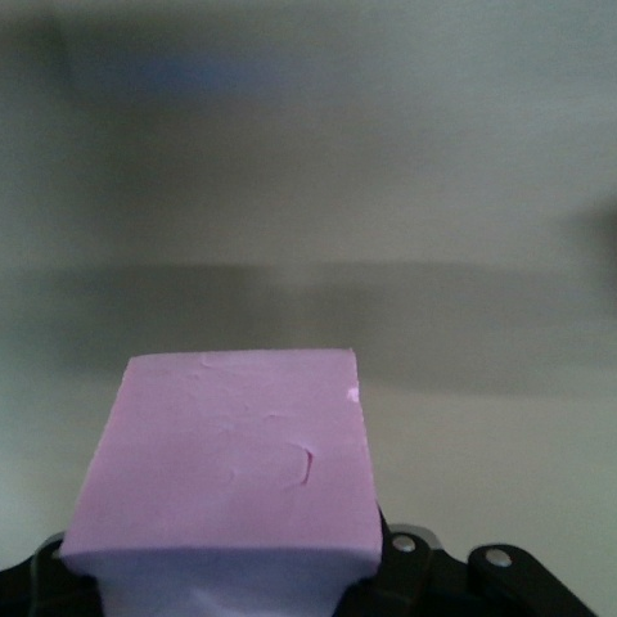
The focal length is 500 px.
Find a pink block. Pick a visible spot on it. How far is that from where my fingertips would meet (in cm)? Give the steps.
Where the fingertips would meet: at (250, 491), depth: about 16.4 cm
Pink block: at (226, 494), depth: about 10.2 cm
Ahead = object depth - fingertip depth = 10.2 - 16.4 = -6.2 cm
Right of the fingertips: about -0.1 cm
Down from the fingertips: about -2.2 cm
Total distance = sqrt(ahead^2 + right^2 + down^2) = sqrt((-6.2)^2 + (-0.1)^2 + (-2.2)^2) = 6.6 cm
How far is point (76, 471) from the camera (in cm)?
31.7
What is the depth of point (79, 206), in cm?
20.5
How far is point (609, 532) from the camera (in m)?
0.28
